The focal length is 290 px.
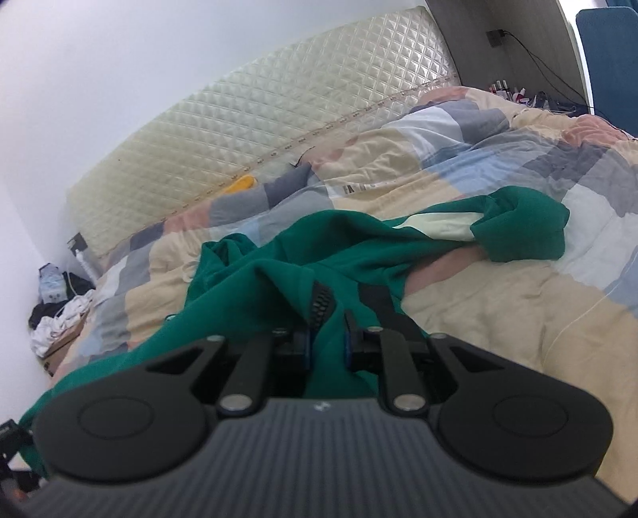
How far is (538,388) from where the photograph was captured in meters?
0.05

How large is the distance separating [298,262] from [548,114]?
0.78 m

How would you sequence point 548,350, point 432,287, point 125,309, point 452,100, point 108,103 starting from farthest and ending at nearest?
point 108,103
point 452,100
point 125,309
point 432,287
point 548,350

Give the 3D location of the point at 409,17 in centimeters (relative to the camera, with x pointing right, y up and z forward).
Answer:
(36.2, 96.4, 93.6)

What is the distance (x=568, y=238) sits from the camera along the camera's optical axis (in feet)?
0.93

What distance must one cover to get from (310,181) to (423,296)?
476 mm

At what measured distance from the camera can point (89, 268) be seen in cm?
113.2

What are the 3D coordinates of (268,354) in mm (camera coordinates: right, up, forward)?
(-16, -31, 80)

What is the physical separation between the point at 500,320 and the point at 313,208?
0.45 metres

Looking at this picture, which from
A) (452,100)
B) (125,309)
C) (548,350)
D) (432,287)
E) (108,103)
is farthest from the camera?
(108,103)

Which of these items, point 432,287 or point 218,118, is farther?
point 218,118

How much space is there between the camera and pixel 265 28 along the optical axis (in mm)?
941

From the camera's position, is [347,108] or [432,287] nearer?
[432,287]

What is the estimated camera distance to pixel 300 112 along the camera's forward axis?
101.3cm

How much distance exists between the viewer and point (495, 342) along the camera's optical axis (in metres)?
0.24

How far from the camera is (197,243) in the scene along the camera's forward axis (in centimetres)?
71.0

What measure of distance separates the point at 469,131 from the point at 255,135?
732 millimetres

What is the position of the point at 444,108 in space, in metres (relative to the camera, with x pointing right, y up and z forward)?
(0.308, 0.352, 0.658)

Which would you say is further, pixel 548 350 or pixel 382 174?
pixel 382 174

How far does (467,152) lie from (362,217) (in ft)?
1.42

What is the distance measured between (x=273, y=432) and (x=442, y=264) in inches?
14.28

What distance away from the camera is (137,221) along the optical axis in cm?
104.6

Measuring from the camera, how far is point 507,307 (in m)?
0.27
